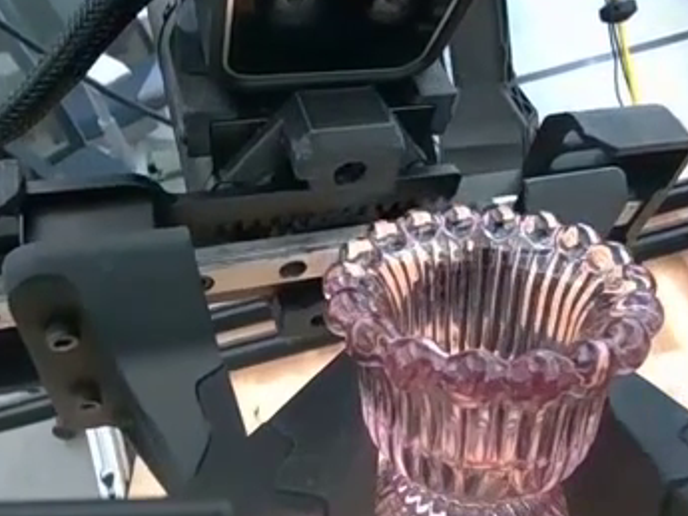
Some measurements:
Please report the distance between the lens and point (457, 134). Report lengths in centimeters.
48.7 centimeters
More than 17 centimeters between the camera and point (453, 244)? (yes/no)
no
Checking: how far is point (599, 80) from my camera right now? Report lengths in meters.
2.467 meters
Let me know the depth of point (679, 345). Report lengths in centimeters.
47.6 centimeters
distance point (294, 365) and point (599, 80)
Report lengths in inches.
90.5 inches
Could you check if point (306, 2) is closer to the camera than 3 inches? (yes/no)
no
